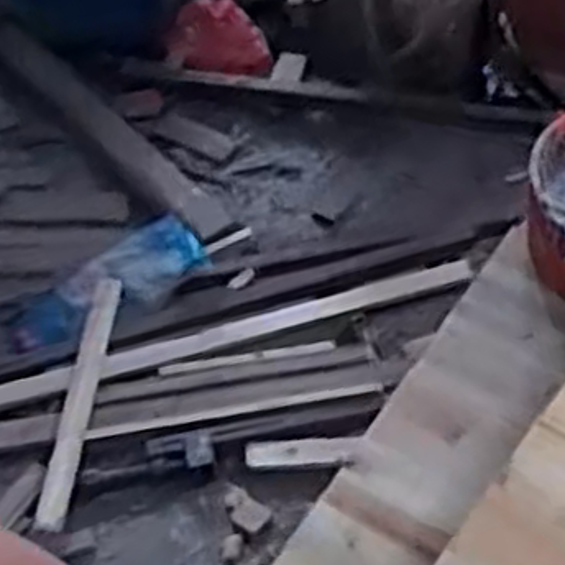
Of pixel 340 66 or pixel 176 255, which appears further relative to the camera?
pixel 340 66

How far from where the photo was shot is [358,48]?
2.175 m

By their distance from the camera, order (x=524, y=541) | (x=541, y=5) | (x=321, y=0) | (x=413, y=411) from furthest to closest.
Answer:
(x=321, y=0) → (x=541, y=5) → (x=413, y=411) → (x=524, y=541)

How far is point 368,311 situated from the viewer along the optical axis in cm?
181.8

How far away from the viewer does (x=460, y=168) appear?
2.013 meters

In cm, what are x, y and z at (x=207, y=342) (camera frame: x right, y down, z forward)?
(-11.9, 9.6, 177.2)

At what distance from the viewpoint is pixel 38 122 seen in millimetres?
2173

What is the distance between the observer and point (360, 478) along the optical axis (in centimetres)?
91.4

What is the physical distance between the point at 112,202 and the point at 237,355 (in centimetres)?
42.7

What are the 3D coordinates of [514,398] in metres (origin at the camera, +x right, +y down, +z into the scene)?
(0.204, 0.102, 0.957)

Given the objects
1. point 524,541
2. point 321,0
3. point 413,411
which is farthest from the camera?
point 321,0

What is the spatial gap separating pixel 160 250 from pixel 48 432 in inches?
14.10

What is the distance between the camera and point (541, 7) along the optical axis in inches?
79.26

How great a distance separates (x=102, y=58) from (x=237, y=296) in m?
0.618

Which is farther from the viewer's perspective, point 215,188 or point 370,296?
point 215,188

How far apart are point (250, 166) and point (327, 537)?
124.4 cm

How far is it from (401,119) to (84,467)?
91.4cm

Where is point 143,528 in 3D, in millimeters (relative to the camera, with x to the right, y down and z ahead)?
(-204, 361, 1630)

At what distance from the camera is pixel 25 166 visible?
2.092m

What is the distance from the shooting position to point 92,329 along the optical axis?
179.5 cm

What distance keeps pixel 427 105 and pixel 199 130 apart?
0.441 metres

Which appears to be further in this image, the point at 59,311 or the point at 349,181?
the point at 349,181

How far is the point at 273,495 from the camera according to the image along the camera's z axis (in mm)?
1635
